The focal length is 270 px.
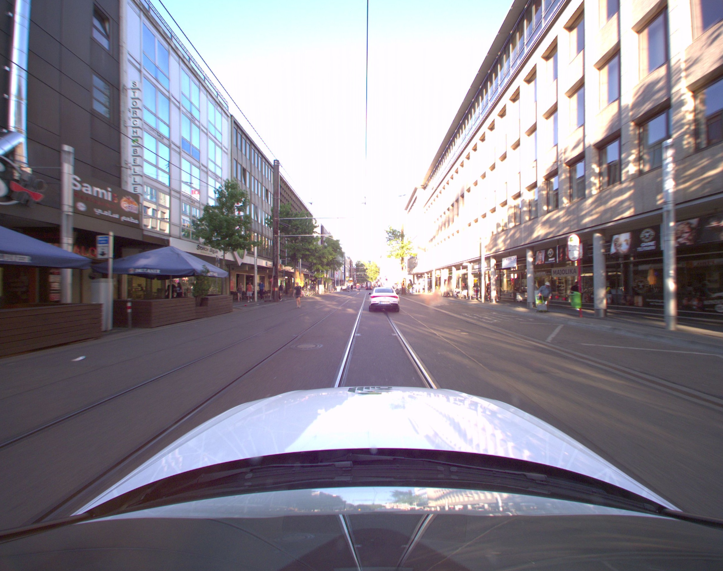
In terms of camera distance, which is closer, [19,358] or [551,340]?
[19,358]

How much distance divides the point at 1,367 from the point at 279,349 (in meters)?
5.00

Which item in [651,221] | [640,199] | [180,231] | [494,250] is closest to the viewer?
[640,199]

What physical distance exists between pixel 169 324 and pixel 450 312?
13908mm

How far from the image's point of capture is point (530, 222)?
16.3 m

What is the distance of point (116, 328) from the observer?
30.4ft

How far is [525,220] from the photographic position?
1700cm

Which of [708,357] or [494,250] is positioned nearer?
[708,357]

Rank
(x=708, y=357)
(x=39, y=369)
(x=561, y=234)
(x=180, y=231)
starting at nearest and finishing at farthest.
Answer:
(x=39, y=369) → (x=708, y=357) → (x=561, y=234) → (x=180, y=231)

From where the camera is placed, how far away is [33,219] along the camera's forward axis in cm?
849

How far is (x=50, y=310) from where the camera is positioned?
6568 millimetres

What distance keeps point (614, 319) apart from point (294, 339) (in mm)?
12607

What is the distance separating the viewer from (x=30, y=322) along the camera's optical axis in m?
6.19

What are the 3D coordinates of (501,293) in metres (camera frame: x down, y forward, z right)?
(0.92, 27.17, 13.58)

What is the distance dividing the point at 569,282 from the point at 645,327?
19.7 meters

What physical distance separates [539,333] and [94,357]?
39.2 feet

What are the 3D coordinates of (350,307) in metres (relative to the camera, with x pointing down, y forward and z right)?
(1.65, 18.80, -1.11)

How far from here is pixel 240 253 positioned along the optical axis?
21.4m

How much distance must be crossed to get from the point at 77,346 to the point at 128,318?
101 inches

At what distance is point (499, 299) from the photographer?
27.5m

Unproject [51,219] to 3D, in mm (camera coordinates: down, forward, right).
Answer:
(-2092, 8954, -10441)

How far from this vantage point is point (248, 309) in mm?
16824

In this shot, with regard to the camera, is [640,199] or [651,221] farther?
[651,221]
